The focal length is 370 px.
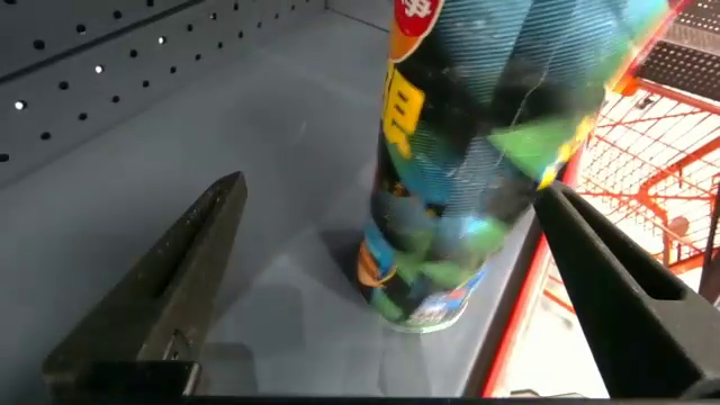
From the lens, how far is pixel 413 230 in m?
0.12

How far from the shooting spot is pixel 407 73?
0.290ft

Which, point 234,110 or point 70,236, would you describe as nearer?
point 70,236

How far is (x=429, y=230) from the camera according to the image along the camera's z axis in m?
0.12

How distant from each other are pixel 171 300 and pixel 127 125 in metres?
0.20

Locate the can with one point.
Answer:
(461,169)

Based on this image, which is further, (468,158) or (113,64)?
(113,64)

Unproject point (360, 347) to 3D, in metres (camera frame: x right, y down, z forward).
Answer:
(0.001, 0.061, 0.165)

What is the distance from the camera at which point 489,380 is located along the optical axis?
16.6 centimetres

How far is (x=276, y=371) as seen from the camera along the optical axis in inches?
6.06

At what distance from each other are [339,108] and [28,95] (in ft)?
0.58

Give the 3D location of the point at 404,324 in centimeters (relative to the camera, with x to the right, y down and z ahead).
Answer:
(2.1, 5.2, 16.8)

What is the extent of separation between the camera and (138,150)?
0.709ft

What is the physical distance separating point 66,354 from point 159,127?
0.20 m

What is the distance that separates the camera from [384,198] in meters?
0.12

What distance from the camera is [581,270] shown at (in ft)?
0.31

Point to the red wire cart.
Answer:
(675, 146)

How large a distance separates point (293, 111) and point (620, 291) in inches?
8.98

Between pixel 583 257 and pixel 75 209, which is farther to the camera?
pixel 75 209
